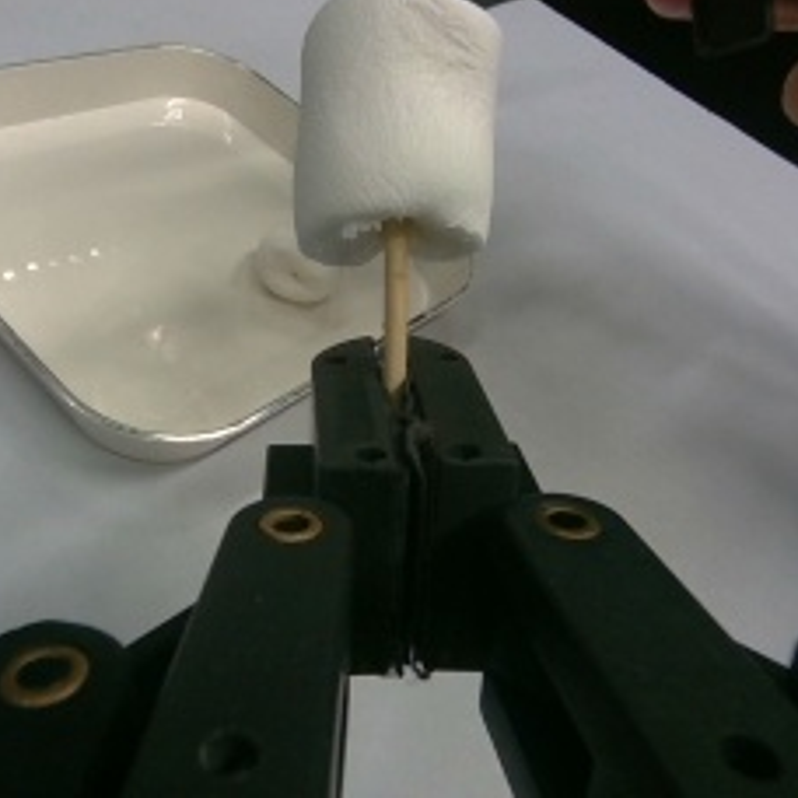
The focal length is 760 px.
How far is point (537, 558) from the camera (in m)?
0.068
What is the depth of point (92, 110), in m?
0.272
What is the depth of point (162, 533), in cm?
17.3
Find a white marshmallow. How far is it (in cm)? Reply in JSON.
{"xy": [397, 120], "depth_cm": 11.2}
